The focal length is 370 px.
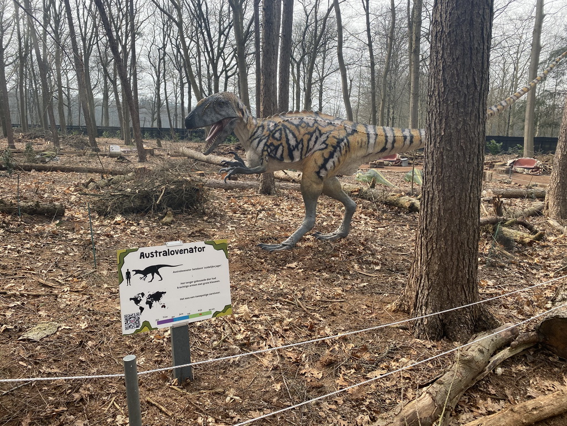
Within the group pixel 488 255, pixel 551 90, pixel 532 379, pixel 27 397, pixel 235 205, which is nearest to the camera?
pixel 27 397

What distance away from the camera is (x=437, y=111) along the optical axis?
3.30 meters

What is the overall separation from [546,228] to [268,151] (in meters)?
5.80

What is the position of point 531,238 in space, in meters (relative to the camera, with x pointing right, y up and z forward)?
(4.18, -0.43, 6.23)

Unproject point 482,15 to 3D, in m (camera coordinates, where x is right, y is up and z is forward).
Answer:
(1.66, 1.65, 3.09)

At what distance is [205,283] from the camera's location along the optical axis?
2.54 m

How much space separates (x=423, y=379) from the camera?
9.42 ft

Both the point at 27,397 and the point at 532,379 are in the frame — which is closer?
the point at 27,397

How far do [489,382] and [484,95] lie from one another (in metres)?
2.38

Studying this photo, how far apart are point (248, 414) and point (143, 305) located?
1025mm

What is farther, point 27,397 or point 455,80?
point 455,80

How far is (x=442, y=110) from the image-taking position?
128 inches

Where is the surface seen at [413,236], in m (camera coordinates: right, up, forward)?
(2.37, -0.42, 6.72)

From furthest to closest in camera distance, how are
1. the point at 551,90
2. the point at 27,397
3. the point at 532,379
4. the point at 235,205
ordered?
the point at 551,90
the point at 235,205
the point at 532,379
the point at 27,397

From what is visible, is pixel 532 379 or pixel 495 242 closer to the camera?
pixel 532 379

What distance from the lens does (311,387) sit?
2.78m

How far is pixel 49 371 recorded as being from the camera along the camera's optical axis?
8.88 ft

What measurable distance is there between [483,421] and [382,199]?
250 inches

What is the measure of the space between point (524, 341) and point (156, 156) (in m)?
14.8

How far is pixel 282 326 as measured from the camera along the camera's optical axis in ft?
11.7

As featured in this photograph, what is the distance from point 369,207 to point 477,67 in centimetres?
536

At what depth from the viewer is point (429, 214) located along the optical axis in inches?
134

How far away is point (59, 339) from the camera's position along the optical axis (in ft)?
10.1
